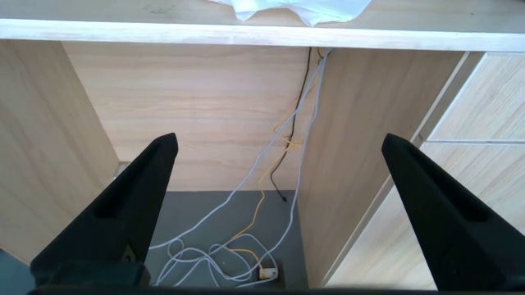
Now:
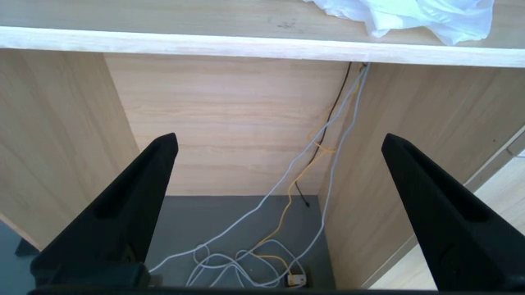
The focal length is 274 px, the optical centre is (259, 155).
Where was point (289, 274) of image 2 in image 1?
[261, 267]
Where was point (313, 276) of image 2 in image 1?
[285, 269]
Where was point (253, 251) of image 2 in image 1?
[226, 245]
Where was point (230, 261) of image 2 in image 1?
[203, 255]
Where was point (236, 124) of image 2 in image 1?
[205, 118]
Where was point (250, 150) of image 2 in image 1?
[222, 145]
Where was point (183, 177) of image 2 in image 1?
hidden
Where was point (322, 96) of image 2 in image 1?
[287, 89]
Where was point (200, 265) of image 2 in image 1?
[173, 259]
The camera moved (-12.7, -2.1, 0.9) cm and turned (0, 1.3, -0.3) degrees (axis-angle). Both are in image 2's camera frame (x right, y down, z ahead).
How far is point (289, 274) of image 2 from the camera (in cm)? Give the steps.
Match in image 1: (261, 267)
Lens distortion: small
Without the rotation = (261, 267) rotated by (0, -1.3, 0.3) degrees = (254, 267)
Shift in x = 254 − 289 = -35 px
Pixels from centre = 254 − 259 = -5 px
Depth = (focal length × move right − pixels from centre × move ahead) ÷ shift = (274 × (-12.7) − (-5) × 0.9) ÷ (-35) = (-3479.8 − (-4.5)) ÷ (-35) = -3475.3 ÷ (-35) = 99.3 cm
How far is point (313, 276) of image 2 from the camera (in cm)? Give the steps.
Match in image 1: (285, 269)
Lens distortion: small
Without the rotation = (285, 269) rotated by (0, -1.3, 0.3) degrees = (278, 269)
Shift in x = 278 − 313 = -35 px
Pixels from centre = 278 − 259 = 19 px
Depth = (focal length × move right − pixels from centre × move ahead) ÷ shift = (274 × (-12.7) − 19 × 0.9) ÷ (-35) = (-3479.8 − 17.1) ÷ (-35) = -3496.9 ÷ (-35) = 99.9 cm
